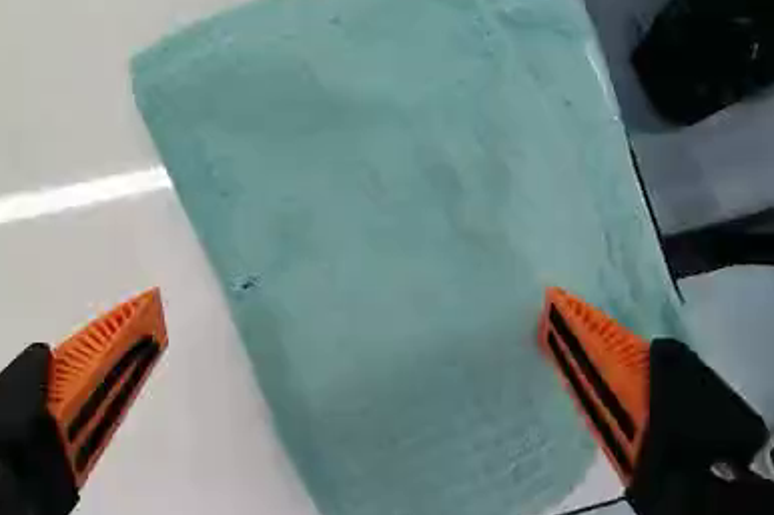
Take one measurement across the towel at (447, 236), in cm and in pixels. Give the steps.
Physical span ≈ 19.5 cm
Edges: (236, 324), (628, 161)
Apparent span = √((628 − 236)² + (324 − 161)²) = 425 px
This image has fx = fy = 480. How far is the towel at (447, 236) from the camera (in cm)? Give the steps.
Depth = focal length × physical span / apparent span = 480 × 19.5 / 425 = 22.0 cm
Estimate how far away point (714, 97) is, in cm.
91.8
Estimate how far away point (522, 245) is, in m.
0.210
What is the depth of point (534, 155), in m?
0.215
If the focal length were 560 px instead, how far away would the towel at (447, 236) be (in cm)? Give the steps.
Depth = focal length × physical span / apparent span = 560 × 19.5 / 425 = 25.7 cm
